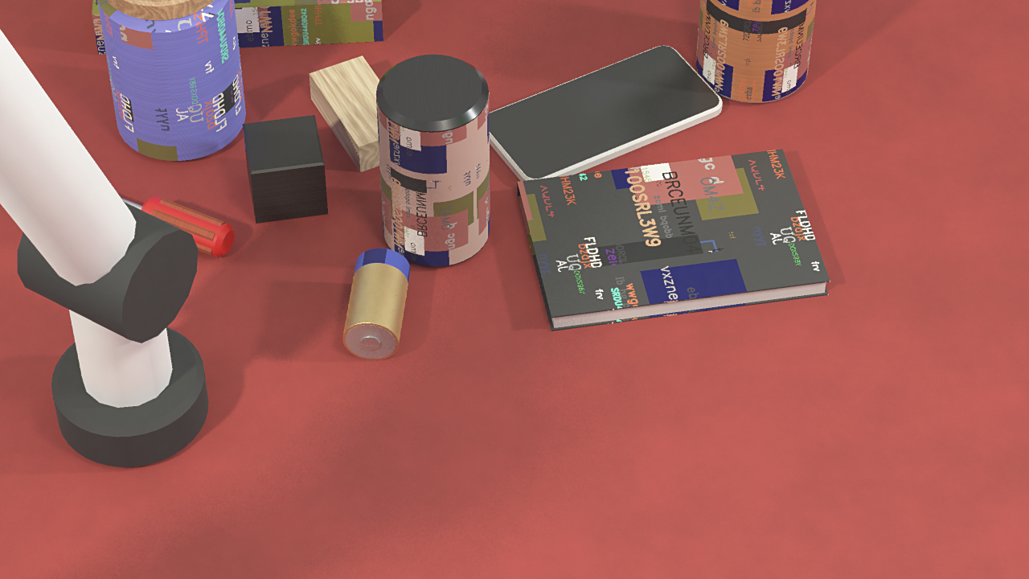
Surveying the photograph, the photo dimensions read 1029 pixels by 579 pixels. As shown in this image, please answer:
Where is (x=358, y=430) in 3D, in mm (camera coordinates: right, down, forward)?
(-90, 81, 1432)

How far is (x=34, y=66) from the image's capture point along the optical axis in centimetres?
164.4

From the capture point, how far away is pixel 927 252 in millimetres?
1529

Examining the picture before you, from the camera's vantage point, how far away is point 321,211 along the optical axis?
1547 mm

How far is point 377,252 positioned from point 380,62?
0.684ft

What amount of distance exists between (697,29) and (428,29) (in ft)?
0.592

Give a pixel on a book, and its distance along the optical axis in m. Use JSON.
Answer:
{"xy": [670, 240], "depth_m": 1.519}

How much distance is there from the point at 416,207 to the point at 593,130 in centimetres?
16.5

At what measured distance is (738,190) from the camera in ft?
5.079

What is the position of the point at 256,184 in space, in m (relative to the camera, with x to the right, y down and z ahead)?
(-0.158, -0.064, 1.519)

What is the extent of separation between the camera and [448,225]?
148.9cm

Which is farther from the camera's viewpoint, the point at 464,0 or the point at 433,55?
the point at 464,0

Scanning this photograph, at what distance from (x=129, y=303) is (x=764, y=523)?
37.2 cm

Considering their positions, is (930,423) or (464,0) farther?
(464,0)

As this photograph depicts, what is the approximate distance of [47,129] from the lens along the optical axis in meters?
1.200

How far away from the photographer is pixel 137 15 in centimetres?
149.3

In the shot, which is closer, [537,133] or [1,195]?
[1,195]

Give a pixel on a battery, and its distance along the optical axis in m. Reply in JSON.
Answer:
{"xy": [376, 304], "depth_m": 1.455}

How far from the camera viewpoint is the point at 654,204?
153.9cm
